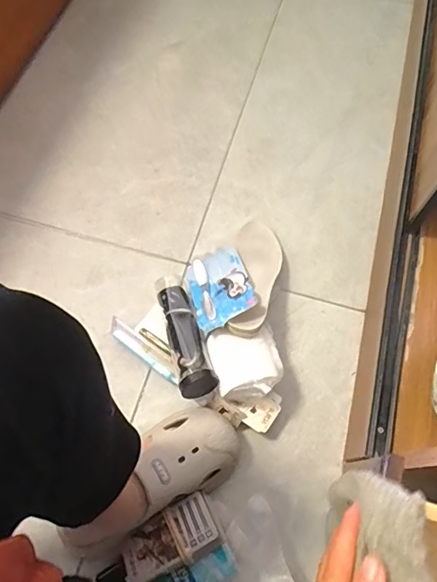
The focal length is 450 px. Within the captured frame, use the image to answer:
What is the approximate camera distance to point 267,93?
35.01 inches

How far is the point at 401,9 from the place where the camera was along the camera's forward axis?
1002mm

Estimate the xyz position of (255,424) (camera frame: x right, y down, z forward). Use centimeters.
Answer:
(5.0, 18.1, 60.3)

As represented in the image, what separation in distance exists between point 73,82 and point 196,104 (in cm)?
26.2

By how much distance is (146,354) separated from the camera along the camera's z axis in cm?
64.7

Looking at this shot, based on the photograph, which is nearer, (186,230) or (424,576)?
(424,576)

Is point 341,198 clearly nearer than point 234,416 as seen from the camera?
No

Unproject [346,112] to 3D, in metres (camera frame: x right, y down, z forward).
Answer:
(0.252, -0.353, 0.882)

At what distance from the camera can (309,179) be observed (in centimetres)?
80.3

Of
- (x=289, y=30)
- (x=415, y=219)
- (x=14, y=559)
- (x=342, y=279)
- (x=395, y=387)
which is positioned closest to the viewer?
(x=14, y=559)

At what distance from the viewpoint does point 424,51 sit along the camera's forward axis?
801 millimetres

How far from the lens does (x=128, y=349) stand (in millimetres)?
657

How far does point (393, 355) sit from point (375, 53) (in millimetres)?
697

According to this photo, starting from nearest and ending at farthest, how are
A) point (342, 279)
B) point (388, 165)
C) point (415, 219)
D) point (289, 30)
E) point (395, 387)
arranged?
point (395, 387), point (415, 219), point (342, 279), point (388, 165), point (289, 30)

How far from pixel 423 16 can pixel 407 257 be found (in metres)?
0.558

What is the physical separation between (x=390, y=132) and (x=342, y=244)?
27.5 centimetres

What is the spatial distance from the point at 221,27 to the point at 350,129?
0.399m

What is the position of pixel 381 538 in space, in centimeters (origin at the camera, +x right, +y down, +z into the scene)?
(10.3, 15.7, 28.3)

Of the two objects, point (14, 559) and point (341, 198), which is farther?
point (341, 198)

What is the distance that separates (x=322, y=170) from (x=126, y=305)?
42.5 centimetres

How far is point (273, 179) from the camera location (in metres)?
0.798

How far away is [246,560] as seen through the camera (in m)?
0.538

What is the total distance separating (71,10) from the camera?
1.004 meters
